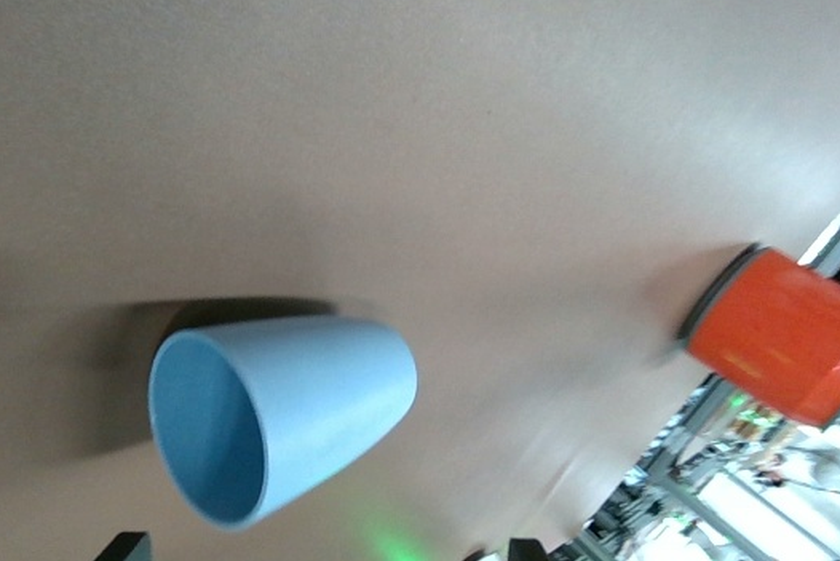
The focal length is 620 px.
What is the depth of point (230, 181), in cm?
22.4
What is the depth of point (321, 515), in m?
0.45
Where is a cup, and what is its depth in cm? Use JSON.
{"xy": [280, 414], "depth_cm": 21.1}
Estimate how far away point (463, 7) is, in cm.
24.6
